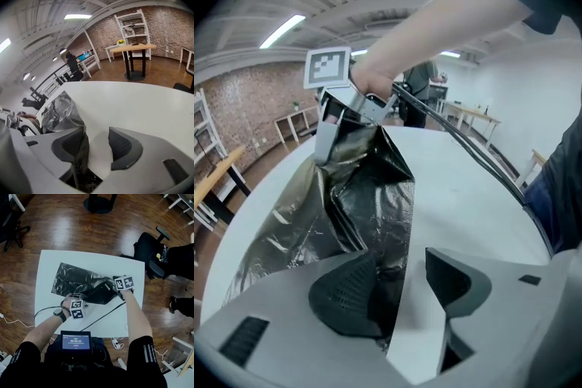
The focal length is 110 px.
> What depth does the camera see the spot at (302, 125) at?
About 3187 millimetres.
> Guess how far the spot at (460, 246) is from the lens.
About 111 millimetres.
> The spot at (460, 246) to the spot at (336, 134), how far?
About 230 millimetres.
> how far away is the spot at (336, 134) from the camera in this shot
About 161 millimetres.
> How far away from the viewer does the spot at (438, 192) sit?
About 168 millimetres.
